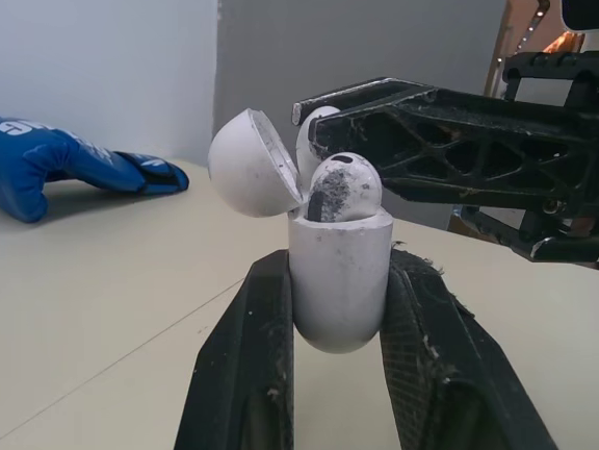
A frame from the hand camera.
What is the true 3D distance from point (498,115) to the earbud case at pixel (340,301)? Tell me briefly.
I get 6.0 cm.
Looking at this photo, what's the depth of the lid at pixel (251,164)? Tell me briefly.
Close to 6.6 cm.
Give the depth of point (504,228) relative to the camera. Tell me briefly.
I'd say 12.6 cm.
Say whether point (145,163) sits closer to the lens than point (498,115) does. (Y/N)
N
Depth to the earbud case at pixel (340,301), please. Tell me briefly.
I'd estimate 7.5 cm.
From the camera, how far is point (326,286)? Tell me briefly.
Depth: 7.5 cm.
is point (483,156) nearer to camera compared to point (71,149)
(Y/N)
Y
